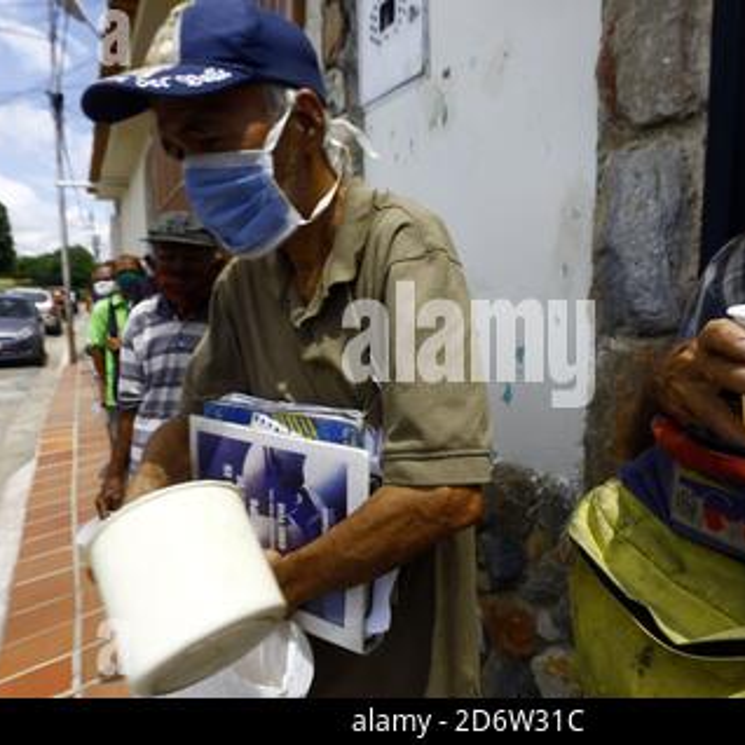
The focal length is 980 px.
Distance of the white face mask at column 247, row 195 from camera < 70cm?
No.
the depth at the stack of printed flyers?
Approximately 87.1cm.
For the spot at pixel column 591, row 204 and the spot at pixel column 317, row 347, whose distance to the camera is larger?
The spot at pixel column 591, row 204.
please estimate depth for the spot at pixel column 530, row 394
Approximately 132.9cm.
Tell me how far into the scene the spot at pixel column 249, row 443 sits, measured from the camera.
Approximately 90.4cm.
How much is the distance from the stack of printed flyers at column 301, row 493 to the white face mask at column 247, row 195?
Approximately 30.3cm.
